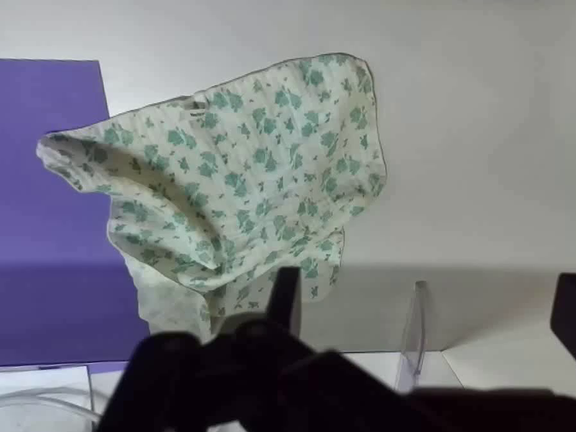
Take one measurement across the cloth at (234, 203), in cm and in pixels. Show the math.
Physical size ≈ 27.8 cm
Edge pixels: (110, 242), (384, 157)
Apparent size = √((384 - 110)² + (242 - 157)²) = 287 px
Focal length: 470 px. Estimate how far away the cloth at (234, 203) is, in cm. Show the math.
Distance = focal length · physical size / apparent size = 470 · 27.8 / 287 = 45.5 cm
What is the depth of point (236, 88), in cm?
42.5
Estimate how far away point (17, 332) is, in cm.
48.5
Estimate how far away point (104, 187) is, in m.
0.40
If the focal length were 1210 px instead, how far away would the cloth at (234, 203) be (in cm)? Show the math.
Distance = focal length · physical size / apparent size = 1210 · 27.8 / 287 = 117.2 cm
